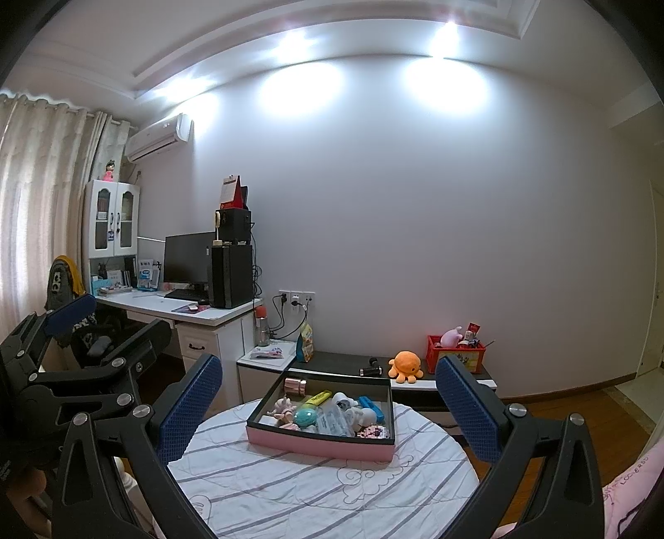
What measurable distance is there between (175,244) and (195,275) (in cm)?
31.5

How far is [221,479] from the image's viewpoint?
0.31 m

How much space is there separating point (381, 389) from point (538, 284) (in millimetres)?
1471

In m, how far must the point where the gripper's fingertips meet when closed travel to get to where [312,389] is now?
0.54

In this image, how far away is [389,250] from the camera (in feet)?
4.86

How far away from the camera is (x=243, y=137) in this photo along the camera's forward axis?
1602mm

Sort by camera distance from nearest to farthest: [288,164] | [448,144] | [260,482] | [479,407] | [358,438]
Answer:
1. [479,407]
2. [260,482]
3. [358,438]
4. [448,144]
5. [288,164]

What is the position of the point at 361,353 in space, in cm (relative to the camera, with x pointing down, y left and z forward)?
(44.2, -22.2, 159.5)

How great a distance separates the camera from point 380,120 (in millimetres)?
1380

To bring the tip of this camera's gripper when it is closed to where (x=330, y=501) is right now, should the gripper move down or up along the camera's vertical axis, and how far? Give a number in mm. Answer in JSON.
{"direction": "down", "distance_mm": 300}

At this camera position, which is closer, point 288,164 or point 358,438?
point 358,438

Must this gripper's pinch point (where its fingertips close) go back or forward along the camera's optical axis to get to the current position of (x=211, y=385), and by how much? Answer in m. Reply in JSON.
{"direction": "back", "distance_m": 0.032}

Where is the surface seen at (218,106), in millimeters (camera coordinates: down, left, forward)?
(-1489, 903, 1625)

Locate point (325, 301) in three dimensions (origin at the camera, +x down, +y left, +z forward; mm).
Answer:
(110, 9, 1607)

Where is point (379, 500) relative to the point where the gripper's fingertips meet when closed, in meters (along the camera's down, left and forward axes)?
(0.300, -0.081, 0.155)

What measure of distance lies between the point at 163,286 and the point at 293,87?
1.92 meters

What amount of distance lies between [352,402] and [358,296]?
1.06m

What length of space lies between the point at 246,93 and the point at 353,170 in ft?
3.81

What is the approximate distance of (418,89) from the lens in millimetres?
1285

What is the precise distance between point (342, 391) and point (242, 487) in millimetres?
358

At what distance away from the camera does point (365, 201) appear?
1.48 metres

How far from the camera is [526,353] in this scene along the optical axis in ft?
4.38

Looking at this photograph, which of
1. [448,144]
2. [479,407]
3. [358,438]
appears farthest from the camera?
[448,144]

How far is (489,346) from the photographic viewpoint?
1.40m

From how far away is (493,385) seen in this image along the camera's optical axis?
1078mm

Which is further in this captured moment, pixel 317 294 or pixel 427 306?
pixel 317 294

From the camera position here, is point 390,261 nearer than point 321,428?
No
